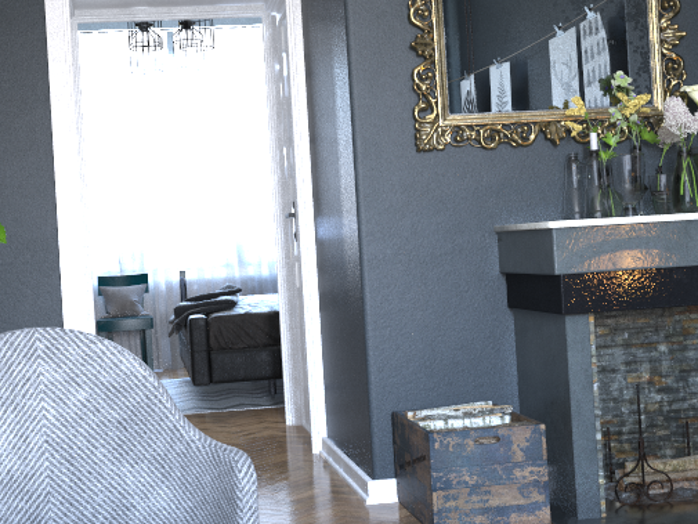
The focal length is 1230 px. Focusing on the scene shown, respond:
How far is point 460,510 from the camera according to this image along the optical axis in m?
3.91

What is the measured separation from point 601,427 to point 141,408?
2599mm

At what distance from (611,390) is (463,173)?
968mm

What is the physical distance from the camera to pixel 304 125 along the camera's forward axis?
5.52 metres

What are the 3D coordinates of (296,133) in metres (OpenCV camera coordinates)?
(-0.24, -0.58, 5.54)

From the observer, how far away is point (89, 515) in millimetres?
2350

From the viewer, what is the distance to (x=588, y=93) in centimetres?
457

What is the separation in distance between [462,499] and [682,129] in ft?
4.94

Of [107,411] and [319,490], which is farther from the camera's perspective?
[319,490]

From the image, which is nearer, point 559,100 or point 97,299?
point 559,100

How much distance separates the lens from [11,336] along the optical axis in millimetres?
2345

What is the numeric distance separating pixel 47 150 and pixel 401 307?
1.88 m

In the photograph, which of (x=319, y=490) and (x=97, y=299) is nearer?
(x=319, y=490)

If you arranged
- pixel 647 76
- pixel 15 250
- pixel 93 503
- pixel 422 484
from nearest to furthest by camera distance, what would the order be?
pixel 93 503
pixel 422 484
pixel 647 76
pixel 15 250

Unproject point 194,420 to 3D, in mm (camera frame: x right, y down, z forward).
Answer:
(-867, 889, 6845)

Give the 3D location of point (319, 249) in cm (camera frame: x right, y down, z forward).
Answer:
(-13, -6, 540)

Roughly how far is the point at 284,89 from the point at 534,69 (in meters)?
2.13

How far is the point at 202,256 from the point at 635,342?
19.2 ft

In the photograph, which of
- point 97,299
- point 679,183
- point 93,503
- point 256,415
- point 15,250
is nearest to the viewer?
point 93,503

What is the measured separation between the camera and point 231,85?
10.0m

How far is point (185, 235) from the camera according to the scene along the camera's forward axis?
9.98m

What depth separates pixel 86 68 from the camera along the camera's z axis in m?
9.84

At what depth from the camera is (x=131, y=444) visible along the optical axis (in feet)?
7.72
